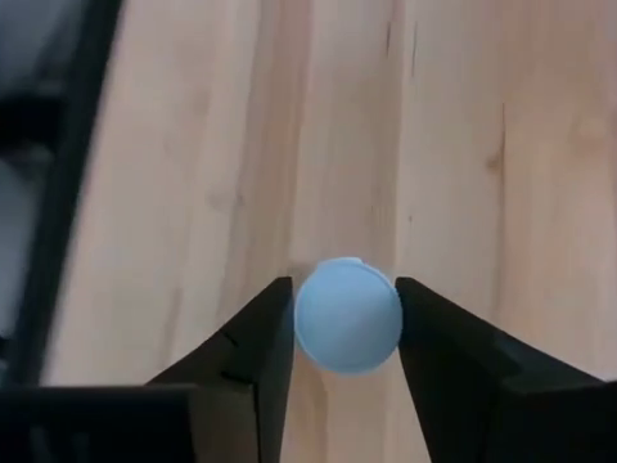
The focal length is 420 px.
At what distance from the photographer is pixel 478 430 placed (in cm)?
6.6

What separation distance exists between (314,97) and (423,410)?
14.8 centimetres

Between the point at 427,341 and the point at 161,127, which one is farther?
the point at 161,127

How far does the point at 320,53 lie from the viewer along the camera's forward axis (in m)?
0.20

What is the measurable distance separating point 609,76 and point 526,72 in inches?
1.44

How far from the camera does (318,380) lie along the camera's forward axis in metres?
0.17

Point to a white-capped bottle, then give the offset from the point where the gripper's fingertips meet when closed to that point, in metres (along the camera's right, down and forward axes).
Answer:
(347,319), offset (-0.004, 0.001, -0.014)

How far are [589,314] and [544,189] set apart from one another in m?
0.05

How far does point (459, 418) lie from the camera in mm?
72

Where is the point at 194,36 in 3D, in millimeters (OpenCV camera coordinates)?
(-56, -96, 208)

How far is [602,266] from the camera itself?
0.550 ft

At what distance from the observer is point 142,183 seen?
0.635 feet

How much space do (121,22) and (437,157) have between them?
17.2cm

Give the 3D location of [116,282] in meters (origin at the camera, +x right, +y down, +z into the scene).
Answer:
(-0.084, 0.022, 0.185)

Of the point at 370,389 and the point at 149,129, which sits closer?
the point at 370,389

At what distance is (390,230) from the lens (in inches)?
7.04

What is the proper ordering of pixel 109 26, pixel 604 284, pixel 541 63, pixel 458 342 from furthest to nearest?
pixel 109 26 > pixel 541 63 > pixel 604 284 > pixel 458 342

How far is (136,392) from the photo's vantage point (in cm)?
3.5
